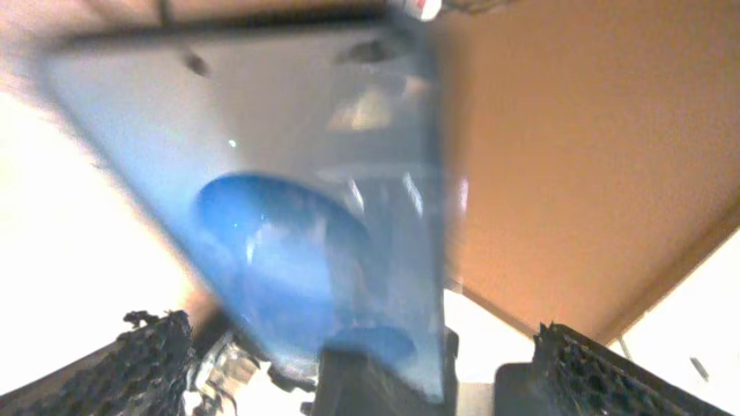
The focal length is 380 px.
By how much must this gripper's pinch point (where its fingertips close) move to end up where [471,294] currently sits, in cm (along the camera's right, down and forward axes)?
(25.7, 18.6, 86.9)

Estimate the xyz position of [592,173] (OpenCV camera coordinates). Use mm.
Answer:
(488, -77, 823)

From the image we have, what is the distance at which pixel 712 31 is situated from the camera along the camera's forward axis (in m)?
0.707

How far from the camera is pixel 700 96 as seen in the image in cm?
74.5

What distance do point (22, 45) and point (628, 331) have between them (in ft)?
3.663

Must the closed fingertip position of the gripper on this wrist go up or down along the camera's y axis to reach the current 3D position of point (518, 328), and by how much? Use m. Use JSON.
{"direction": "down", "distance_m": 0.281}

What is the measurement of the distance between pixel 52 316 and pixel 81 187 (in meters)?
0.083

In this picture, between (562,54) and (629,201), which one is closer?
(562,54)

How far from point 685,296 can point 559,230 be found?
0.315 m

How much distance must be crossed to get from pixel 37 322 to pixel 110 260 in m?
0.045

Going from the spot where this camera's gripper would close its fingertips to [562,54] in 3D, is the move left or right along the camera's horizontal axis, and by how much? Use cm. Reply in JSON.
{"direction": "right", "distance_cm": 39.1}

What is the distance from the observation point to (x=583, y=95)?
779 mm

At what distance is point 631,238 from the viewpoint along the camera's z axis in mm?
856

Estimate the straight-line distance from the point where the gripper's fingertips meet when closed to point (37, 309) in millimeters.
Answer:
197

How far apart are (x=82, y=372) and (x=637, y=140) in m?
0.967

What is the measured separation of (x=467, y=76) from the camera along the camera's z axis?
0.795 m

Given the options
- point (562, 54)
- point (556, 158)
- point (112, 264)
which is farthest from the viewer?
point (556, 158)

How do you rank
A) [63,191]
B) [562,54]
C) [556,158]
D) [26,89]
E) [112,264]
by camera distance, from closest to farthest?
1. [26,89]
2. [63,191]
3. [112,264]
4. [562,54]
5. [556,158]

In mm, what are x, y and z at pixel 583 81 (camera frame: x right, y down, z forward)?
(439, -263, 771)

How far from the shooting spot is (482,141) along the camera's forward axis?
83.2cm

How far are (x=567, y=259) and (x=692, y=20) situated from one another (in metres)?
0.534

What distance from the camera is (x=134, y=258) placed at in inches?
9.86

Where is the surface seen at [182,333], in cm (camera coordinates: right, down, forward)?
(-4.6, 3.0, 9.1)

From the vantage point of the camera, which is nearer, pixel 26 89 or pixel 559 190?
pixel 26 89

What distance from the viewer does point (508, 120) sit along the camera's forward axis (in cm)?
81.4

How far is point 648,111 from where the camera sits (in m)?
0.770

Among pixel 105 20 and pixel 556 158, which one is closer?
pixel 105 20
